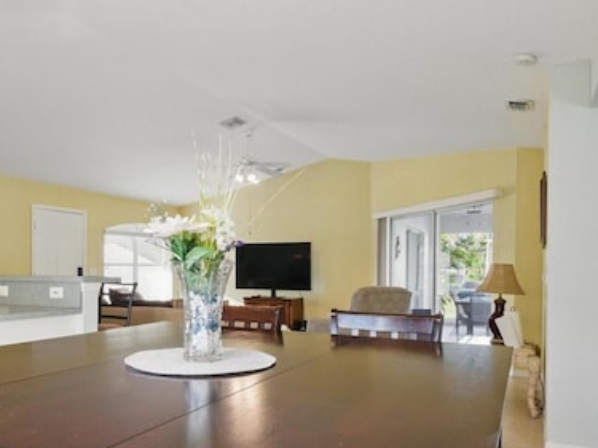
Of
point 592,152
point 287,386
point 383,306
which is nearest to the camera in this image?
point 287,386

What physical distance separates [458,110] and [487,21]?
1.61 m

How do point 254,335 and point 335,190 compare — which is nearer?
point 254,335

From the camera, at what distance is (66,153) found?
5.91 m

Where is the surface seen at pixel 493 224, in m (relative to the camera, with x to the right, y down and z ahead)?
(2.00, 0.02, 5.87)

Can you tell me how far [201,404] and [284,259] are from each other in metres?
6.81

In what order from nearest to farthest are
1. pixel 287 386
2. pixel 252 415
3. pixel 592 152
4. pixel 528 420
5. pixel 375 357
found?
1. pixel 252 415
2. pixel 287 386
3. pixel 375 357
4. pixel 592 152
5. pixel 528 420

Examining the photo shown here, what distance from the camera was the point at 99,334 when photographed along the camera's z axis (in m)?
2.18

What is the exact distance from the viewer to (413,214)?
6.95 m

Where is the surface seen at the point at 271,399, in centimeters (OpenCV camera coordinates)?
(-6, 38, 115)

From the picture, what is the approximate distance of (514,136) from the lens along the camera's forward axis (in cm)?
523

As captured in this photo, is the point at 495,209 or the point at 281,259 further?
the point at 281,259

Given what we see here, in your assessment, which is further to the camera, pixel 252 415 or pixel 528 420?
pixel 528 420

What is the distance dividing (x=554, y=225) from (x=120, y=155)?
4.66 meters

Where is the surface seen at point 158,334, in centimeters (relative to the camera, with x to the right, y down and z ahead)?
(-59, 46, 220)

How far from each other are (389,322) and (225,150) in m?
4.40

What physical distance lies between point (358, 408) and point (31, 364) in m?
0.98

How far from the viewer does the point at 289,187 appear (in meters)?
8.20

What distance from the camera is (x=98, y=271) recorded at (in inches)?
301

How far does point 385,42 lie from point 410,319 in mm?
1719

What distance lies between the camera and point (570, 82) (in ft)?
10.9

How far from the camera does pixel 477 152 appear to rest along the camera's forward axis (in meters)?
6.03

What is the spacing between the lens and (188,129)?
5735mm
